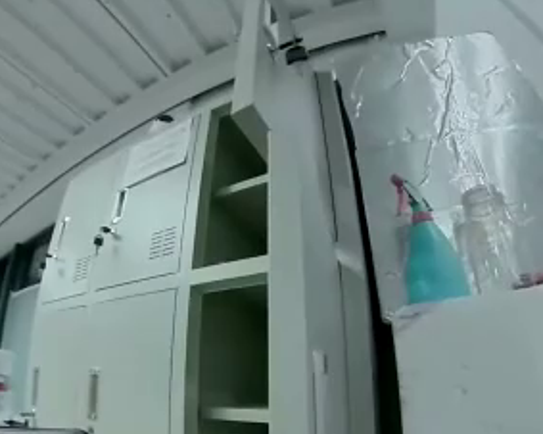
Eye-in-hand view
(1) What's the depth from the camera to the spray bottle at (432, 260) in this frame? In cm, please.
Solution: 36.0
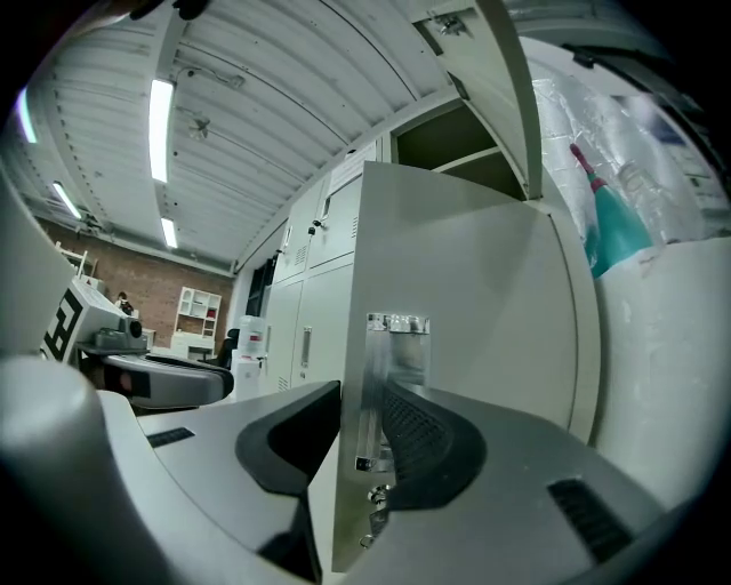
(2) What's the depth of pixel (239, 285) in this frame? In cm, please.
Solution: 360.6
